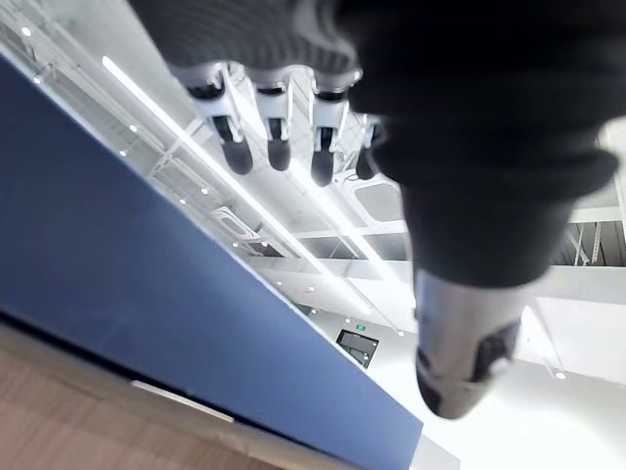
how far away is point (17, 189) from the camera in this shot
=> That's 6 centimetres.
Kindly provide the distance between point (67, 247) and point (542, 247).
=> Straight line: 10 centimetres.
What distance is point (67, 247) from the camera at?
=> Around 7 centimetres.
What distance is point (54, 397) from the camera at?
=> I'd estimate 7 centimetres.
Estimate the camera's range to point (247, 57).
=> Looks like 7 centimetres.
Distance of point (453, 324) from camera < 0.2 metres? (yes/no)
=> yes
